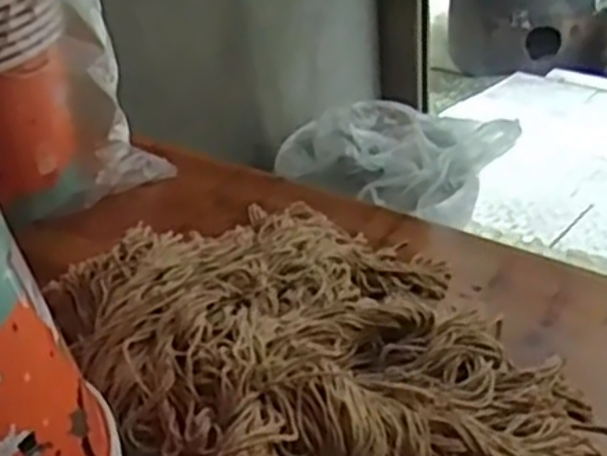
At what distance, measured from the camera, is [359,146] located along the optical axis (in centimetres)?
124.9

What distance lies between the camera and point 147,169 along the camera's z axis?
736 mm

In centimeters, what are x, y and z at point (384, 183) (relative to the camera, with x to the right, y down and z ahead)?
(11.0, -6.0, 123.9)

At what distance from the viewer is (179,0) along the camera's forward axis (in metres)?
1.222

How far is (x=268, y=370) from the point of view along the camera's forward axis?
46.2cm

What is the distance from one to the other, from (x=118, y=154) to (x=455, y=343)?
0.333 meters

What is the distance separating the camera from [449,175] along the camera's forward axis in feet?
4.184

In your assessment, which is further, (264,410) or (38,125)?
(38,125)

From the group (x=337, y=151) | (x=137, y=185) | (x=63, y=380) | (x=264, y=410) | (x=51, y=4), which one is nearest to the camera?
(x=63, y=380)

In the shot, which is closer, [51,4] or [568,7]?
[51,4]

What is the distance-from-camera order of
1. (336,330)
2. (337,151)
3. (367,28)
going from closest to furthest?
(336,330) < (337,151) < (367,28)

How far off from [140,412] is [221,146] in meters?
0.914

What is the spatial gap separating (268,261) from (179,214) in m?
0.166

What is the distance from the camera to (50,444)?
14.88 inches

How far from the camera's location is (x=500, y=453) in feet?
1.436

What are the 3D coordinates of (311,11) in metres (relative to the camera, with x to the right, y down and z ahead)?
(0.013, -0.338, 1.448)

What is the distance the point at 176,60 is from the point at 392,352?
31.93 inches

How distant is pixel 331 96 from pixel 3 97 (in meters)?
0.949

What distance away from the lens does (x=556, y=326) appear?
1.833 feet

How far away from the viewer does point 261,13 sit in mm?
1356

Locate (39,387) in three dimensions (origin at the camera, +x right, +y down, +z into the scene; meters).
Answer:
(-0.106, 0.064, 0.373)

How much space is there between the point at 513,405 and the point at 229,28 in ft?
3.065

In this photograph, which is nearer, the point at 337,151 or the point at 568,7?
the point at 337,151
